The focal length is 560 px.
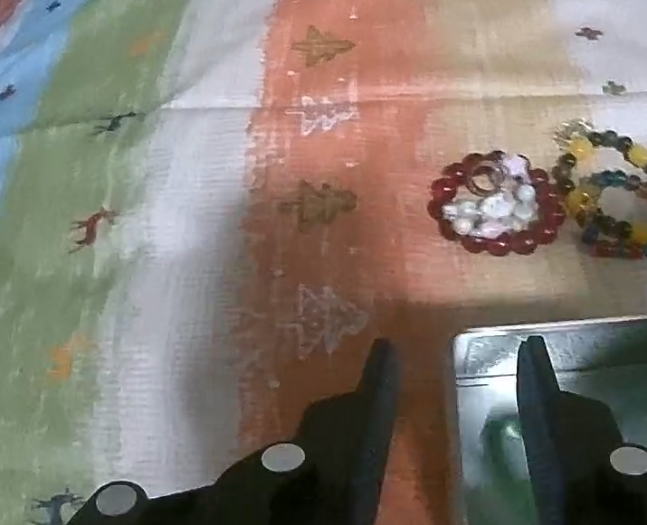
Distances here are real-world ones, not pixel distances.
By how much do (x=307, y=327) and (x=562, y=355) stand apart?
0.381ft

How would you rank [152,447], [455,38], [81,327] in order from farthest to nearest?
[455,38] → [81,327] → [152,447]

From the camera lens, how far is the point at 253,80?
1.144 ft

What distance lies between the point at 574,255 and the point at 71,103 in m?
0.352

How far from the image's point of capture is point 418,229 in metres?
0.285

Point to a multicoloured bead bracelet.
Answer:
(626,195)

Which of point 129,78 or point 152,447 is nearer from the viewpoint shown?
point 152,447

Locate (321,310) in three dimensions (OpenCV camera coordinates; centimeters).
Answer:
(-0.1, 2.3, 26.5)

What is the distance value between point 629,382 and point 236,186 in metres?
0.228

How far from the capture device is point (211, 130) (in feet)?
1.088

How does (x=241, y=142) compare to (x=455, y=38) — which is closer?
(x=241, y=142)

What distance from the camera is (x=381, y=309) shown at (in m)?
0.264

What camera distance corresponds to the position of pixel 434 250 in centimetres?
27.8

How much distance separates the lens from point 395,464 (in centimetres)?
22.8

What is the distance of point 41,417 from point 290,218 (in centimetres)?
17.4

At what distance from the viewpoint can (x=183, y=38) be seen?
38.3cm

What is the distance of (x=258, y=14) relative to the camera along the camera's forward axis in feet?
1.260

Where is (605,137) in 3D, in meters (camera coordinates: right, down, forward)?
(0.168, -0.075, 0.298)
